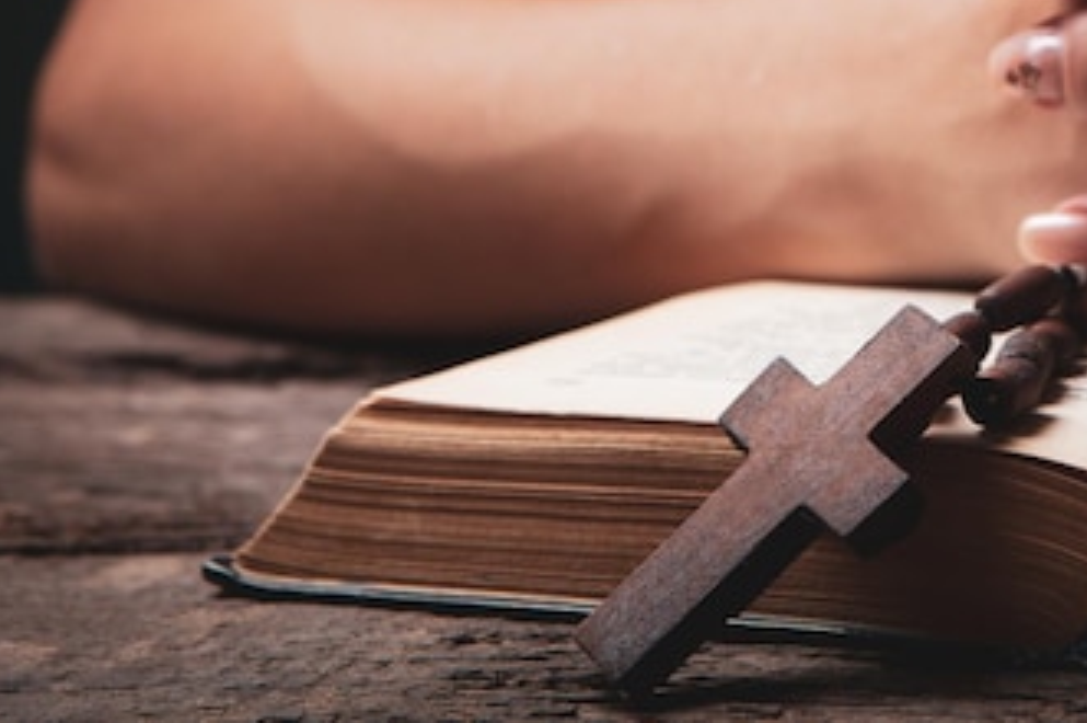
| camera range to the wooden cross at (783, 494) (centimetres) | 40.4 |
